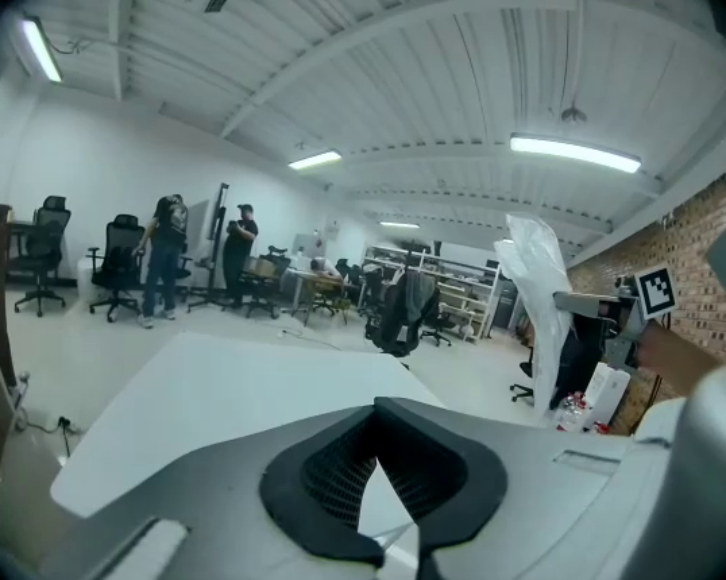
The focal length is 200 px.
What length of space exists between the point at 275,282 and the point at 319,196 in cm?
250.6

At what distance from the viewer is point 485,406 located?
174.5cm

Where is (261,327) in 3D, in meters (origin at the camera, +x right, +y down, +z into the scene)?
(-1.338, 0.483, 2.502)

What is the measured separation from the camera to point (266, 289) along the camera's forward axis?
9.629 feet

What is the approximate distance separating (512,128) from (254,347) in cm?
278.2

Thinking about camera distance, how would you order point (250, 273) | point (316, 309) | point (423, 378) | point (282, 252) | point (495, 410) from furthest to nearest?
point (316, 309) > point (282, 252) > point (250, 273) > point (423, 378) > point (495, 410)

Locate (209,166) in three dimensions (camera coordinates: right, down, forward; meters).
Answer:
(-2.533, -2.060, 2.647)

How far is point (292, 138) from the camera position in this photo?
2794 millimetres

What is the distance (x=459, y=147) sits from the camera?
6.838 feet

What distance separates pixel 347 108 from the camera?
1.965 meters

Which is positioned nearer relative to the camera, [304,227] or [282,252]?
[282,252]

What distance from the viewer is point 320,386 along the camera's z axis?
0.531 metres

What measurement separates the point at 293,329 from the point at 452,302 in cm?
362.7

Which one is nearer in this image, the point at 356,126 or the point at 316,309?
the point at 356,126

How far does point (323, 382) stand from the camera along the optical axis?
0.555 m

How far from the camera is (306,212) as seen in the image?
4.314 metres

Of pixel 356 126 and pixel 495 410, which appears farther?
pixel 356 126

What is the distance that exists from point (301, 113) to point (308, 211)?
89.70 inches

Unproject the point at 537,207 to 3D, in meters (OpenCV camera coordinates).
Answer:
(2.868, -1.393, 2.626)

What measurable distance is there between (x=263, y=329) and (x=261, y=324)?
0.196 metres

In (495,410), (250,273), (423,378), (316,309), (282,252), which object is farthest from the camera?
(316,309)

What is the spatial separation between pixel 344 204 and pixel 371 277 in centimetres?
214.4

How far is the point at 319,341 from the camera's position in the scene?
2.542 m
